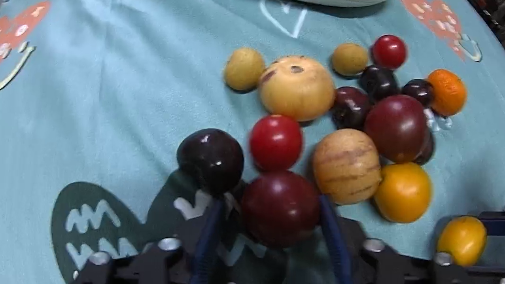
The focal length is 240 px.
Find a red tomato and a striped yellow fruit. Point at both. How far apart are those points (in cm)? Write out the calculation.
Red tomato: at (276, 142), depth ≈ 12.0 cm
Striped yellow fruit: at (347, 165), depth ≈ 11.1 cm
Difference across the image ≈ 3.5 cm
Depth difference = 12.0 - 11.1 = 0.9 cm
Total distance = √(difference across the image² + depth difference²) = √(3.5² + 0.9²) = 3.6 cm
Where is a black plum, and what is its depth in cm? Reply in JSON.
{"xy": [210, 158], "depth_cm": 11.1}
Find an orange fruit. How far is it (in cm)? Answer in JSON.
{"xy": [402, 192], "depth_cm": 11.5}
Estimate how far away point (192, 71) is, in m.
0.153
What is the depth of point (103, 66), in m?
0.140
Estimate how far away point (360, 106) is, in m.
0.145
